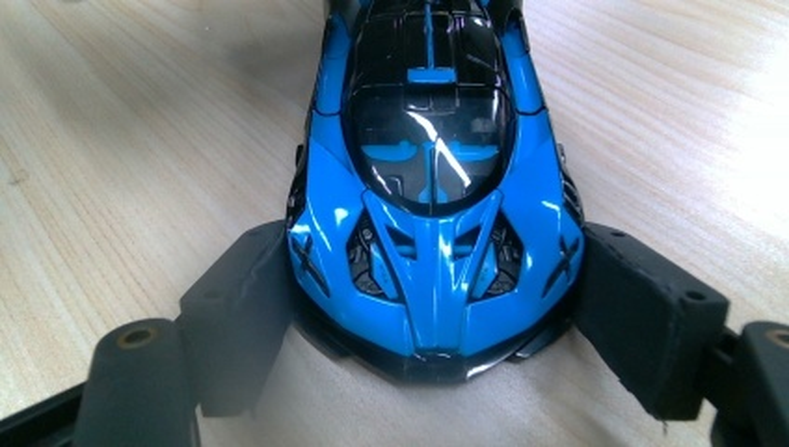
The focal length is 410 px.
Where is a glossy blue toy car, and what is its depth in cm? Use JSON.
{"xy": [436, 215], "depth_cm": 9.2}
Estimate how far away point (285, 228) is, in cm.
8.6
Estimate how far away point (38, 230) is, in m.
0.116
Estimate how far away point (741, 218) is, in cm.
11.6
